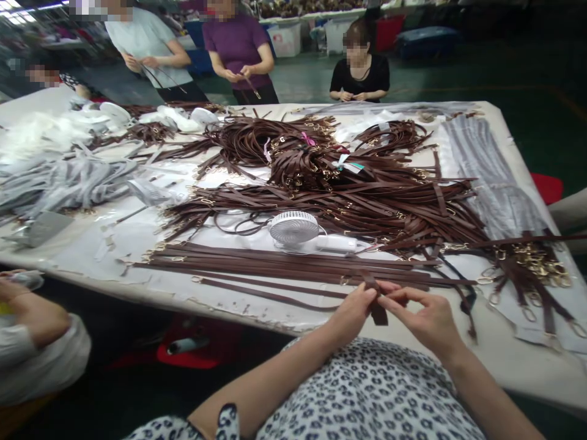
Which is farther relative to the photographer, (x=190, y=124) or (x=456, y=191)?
(x=190, y=124)

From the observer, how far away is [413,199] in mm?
738

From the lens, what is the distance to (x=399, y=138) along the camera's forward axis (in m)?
1.01

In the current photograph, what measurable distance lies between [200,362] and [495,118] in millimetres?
2403

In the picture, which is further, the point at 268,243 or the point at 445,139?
the point at 445,139

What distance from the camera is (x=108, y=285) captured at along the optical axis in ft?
2.80

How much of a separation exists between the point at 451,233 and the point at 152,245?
1.25 m

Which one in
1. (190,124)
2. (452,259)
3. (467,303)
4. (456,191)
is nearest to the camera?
(467,303)

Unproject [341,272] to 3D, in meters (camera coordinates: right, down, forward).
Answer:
(0.171, 0.247, 0.662)

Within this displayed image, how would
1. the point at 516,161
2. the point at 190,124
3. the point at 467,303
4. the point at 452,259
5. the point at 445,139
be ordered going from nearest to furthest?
the point at 467,303, the point at 452,259, the point at 516,161, the point at 445,139, the point at 190,124

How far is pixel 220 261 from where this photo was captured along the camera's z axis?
812 mm

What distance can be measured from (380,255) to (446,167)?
70.9 cm

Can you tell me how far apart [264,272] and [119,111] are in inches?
94.52

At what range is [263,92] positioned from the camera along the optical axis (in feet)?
5.85

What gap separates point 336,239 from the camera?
719mm

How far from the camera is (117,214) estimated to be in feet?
3.95

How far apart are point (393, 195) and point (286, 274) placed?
60.2cm

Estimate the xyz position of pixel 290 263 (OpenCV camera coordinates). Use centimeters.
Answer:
(-0.8, 22.1, 74.0)

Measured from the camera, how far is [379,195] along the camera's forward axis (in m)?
0.78

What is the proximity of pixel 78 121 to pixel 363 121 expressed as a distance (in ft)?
8.47

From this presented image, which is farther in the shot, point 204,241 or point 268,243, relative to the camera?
point 204,241

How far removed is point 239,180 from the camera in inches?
44.39

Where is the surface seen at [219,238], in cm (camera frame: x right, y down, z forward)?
(-31.3, 10.7, 87.7)
